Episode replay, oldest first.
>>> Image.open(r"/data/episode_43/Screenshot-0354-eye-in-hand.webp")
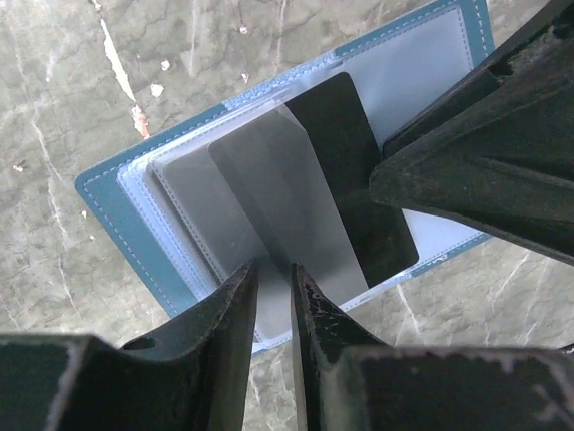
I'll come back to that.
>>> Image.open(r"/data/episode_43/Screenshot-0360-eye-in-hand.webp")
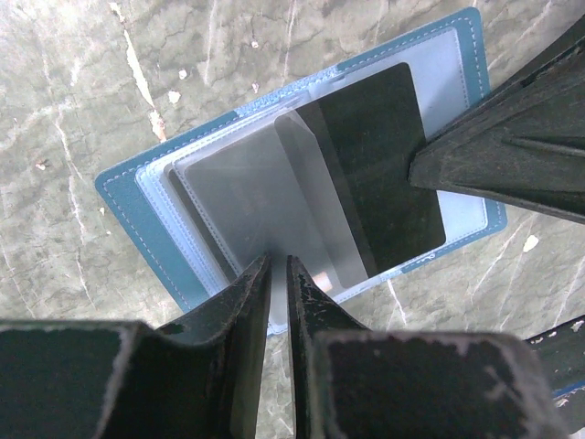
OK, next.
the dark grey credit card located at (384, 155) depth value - 15 centimeters
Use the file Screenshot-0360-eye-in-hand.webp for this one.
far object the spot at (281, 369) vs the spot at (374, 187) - the spot at (281, 369)
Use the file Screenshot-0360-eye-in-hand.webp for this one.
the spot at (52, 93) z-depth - 12 centimeters
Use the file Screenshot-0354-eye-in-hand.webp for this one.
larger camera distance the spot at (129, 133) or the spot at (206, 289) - the spot at (206, 289)
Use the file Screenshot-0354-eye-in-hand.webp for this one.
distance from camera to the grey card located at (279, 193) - 14 centimeters
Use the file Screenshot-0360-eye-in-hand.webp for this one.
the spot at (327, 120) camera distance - 14 centimeters
